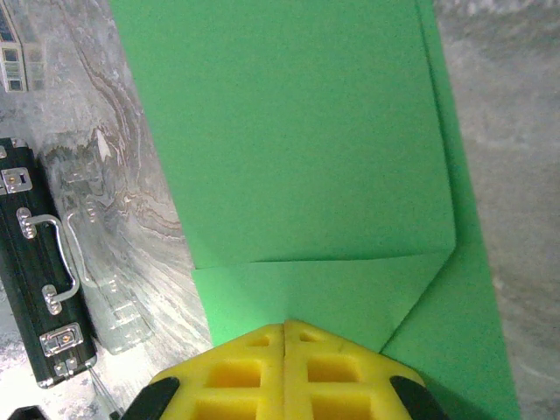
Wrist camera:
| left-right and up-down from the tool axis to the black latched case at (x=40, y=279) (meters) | 0.284 left and 0.172 down |
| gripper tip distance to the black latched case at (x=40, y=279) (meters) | 0.421 |
